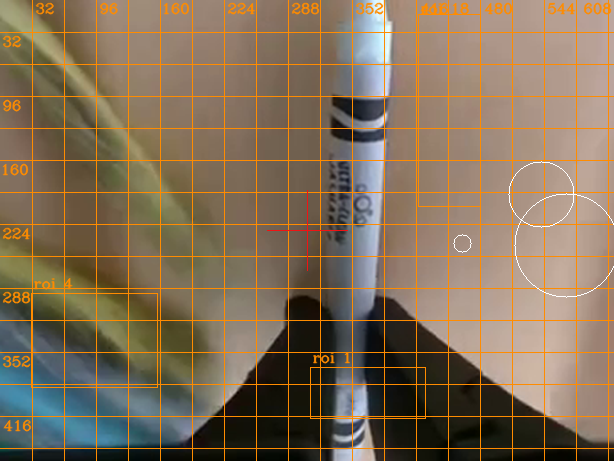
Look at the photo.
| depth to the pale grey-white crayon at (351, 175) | 8.9 cm. |
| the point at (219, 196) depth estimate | 10.3 cm. |
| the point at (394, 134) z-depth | 9.8 cm. |
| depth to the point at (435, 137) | 9.9 cm. |
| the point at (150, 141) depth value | 9.8 cm. |
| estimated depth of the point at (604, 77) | 9.6 cm. |
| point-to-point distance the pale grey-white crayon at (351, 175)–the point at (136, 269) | 4.6 cm. |
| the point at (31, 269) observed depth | 10.5 cm. |
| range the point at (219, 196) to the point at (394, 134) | 3.2 cm. |
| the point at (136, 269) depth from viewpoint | 10.8 cm. |
